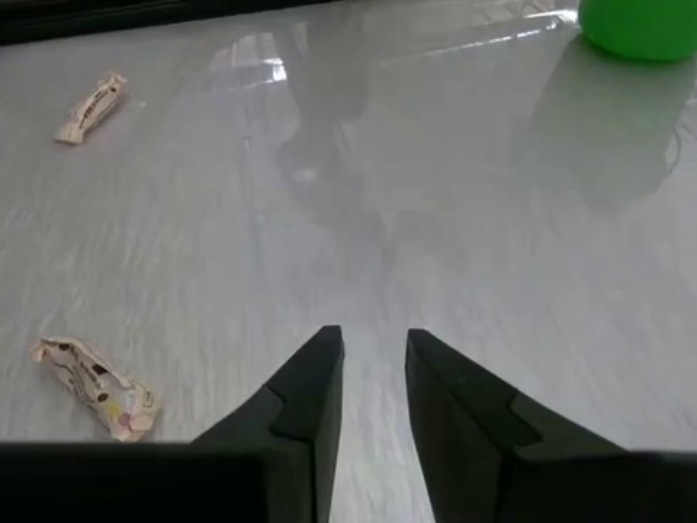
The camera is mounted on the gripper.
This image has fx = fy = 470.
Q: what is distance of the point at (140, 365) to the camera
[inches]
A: 9 in.
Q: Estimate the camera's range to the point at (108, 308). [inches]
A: 10 in.
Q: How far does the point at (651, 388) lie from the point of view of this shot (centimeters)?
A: 23 cm.
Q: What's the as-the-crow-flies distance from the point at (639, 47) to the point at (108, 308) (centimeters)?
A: 45 cm.
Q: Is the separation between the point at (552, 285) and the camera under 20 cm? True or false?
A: False.
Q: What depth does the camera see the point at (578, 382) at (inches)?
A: 9 in.
